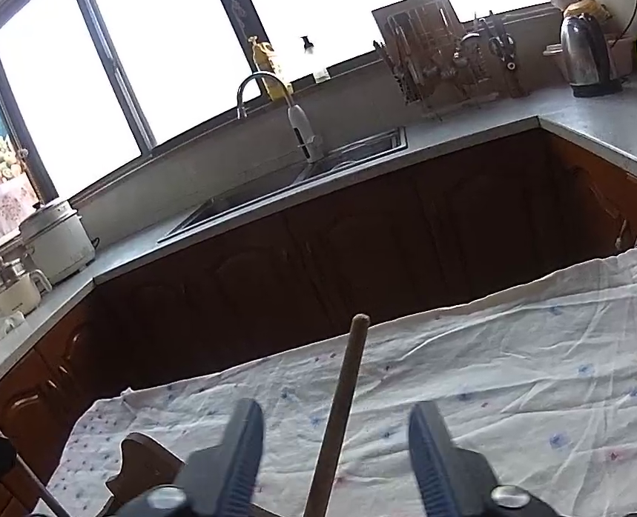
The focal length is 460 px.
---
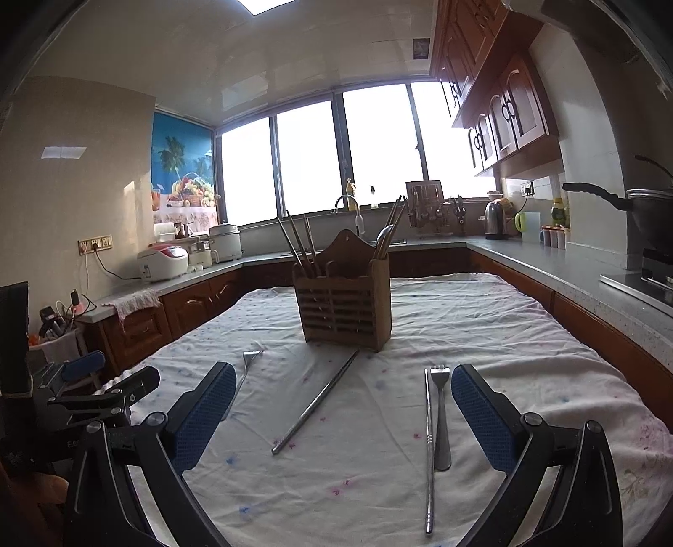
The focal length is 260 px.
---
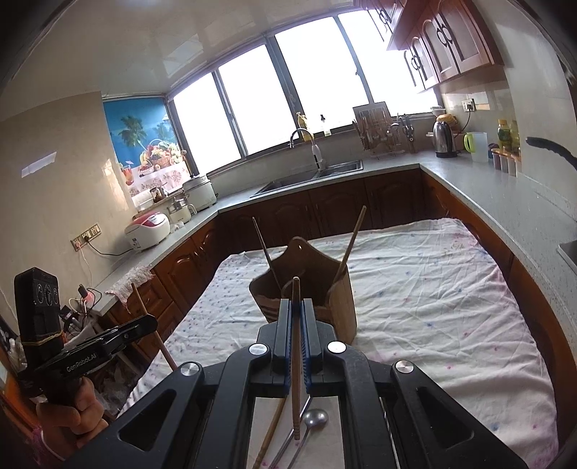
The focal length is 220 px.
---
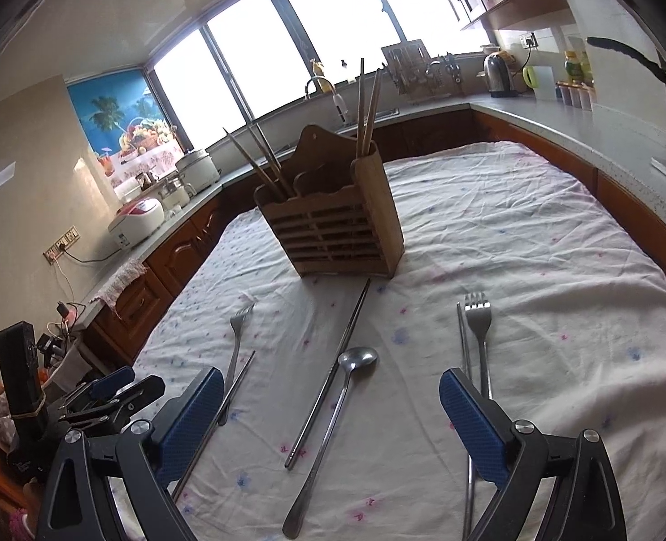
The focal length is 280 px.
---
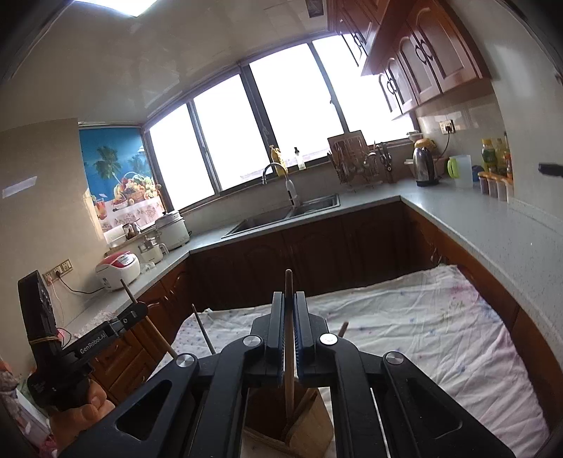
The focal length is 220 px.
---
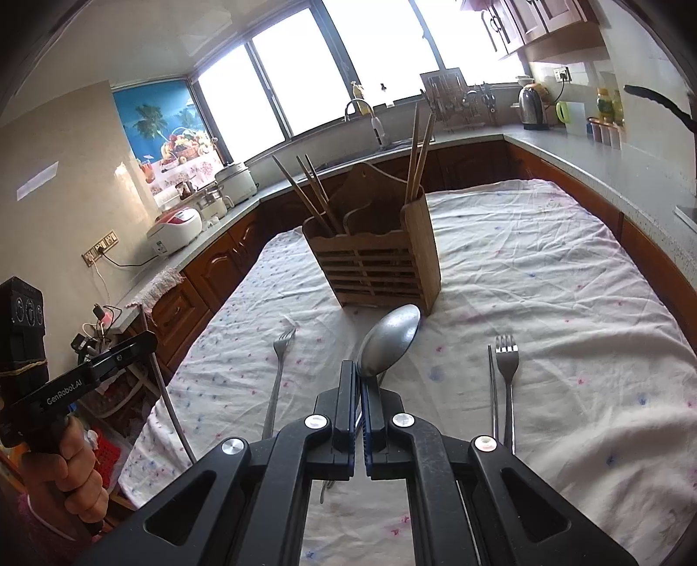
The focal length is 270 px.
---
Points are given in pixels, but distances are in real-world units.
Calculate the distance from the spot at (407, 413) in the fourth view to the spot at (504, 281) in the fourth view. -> In the real scene, the spot at (407, 413) in the fourth view and the spot at (504, 281) in the fourth view are separated by 0.16 m, point to point.
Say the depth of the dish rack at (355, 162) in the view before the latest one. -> Seen from the camera, the dish rack at (355, 162) in the view before the latest one lies at a depth of 1.38 m.
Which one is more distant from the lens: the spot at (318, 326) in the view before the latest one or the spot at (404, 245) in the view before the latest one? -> Checking the spot at (318, 326) in the view before the latest one against the spot at (404, 245) in the view before the latest one, the farther from the camera turns out to be the spot at (404, 245) in the view before the latest one.
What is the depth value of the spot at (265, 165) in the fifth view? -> The spot at (265, 165) in the fifth view has a depth from the camera of 1.88 m.
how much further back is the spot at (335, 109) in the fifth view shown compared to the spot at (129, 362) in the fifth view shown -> Along the optical axis, the spot at (335, 109) in the fifth view shown is offset behind the spot at (129, 362) in the fifth view shown by 0.81 m.
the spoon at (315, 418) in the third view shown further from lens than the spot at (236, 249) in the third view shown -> No.
